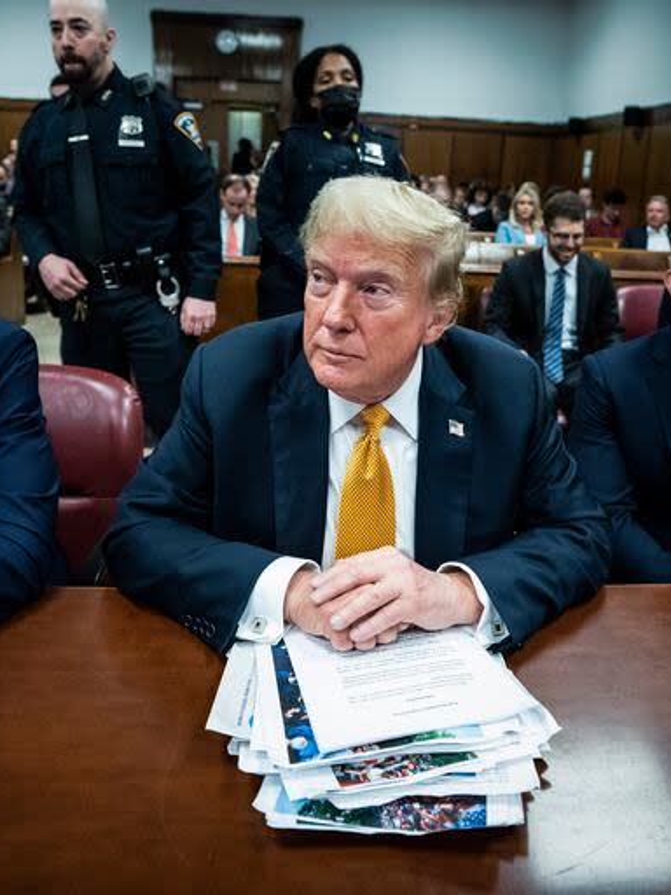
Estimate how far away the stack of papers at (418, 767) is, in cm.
84.2
